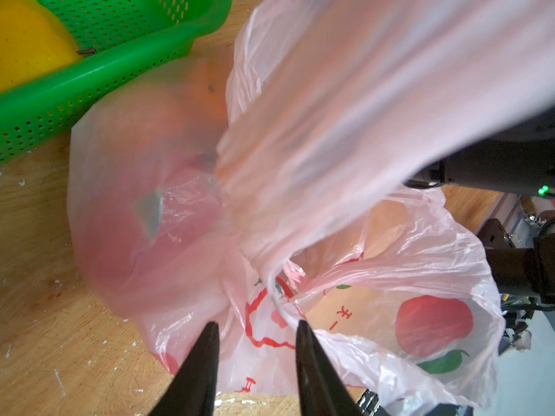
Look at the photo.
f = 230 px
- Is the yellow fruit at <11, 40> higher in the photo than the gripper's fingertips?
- Yes.
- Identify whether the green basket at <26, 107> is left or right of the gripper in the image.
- Left.
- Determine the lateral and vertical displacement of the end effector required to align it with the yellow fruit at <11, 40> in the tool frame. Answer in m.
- Left by 0.161 metres / up by 0.107 metres.
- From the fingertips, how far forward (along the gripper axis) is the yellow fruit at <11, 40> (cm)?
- 12.4 centimetres.
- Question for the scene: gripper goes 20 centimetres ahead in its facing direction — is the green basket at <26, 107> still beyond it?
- No.
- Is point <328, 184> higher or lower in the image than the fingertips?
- Higher.
